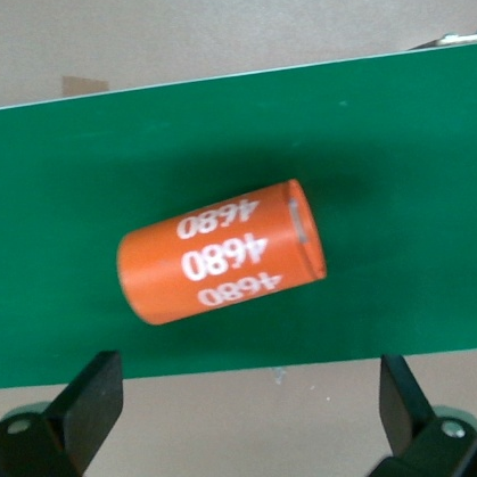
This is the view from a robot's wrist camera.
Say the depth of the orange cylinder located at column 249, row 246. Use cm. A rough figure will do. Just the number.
17
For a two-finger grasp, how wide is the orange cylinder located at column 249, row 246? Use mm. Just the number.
42
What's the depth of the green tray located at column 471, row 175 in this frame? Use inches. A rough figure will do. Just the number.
8
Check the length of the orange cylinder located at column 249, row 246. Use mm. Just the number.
86
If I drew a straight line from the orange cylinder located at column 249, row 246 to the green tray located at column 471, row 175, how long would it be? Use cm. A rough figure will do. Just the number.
11
